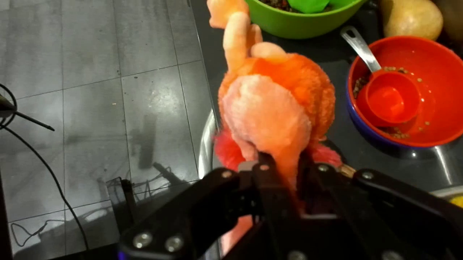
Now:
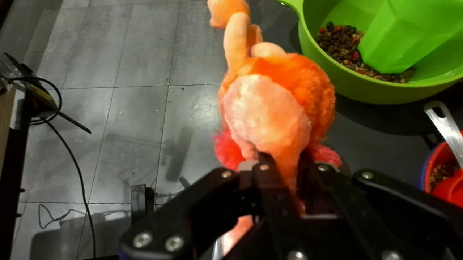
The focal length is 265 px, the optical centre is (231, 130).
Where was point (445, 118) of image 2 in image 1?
[356, 38]
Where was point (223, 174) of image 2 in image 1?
on the gripper
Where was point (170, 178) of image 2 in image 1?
[144, 166]
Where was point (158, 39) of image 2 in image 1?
[98, 31]
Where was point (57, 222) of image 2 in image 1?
[36, 236]
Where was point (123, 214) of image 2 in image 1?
[104, 211]
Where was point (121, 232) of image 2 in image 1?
[107, 228]
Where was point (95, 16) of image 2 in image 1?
[21, 18]
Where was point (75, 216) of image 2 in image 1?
[53, 226]
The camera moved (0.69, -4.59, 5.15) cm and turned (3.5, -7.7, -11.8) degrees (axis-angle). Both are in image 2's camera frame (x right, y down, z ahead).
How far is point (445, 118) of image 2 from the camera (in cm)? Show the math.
Match in image 1: (356, 38)
Lens distortion: small
Corrected for the turn = (356, 38) rotated by (-3.5, 7.7, 11.8) degrees = (416, 82)
Disparity in y = 82 - 118 = -36 px
Pixels from centre = 82 - 130 = -48 px
Depth = (focal length × move down - pixels from centre × move ahead) / disparity = (265 × (-4.59) - (-48) × 5.15) / (-36) = (-1216.35 - (-247.2)) / (-36) = -969.15 / (-36) = 26.9 cm
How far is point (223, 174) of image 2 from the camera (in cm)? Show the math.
Match in image 1: it moves with the camera, so can't triangulate
Depth by eye ≈ 11.9 cm
